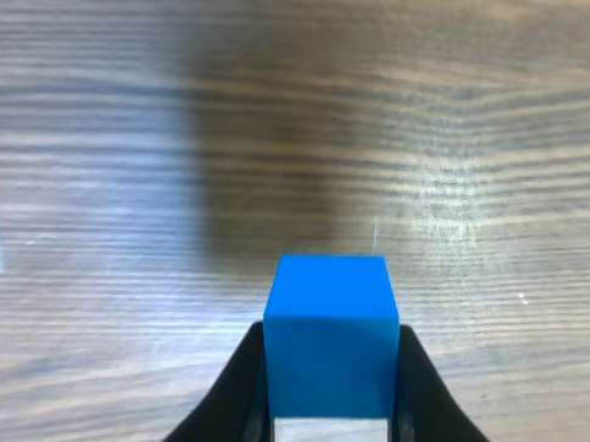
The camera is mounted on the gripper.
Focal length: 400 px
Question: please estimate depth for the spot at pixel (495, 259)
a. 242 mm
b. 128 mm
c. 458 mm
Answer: b

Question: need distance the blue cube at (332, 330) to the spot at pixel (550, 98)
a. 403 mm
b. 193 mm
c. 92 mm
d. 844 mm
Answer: c

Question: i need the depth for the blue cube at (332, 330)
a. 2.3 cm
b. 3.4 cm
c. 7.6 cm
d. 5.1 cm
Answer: c

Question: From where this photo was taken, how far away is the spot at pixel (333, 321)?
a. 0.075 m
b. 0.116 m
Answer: a

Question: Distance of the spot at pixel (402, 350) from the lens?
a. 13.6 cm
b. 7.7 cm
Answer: b

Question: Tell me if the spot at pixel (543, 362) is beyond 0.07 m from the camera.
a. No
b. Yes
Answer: b

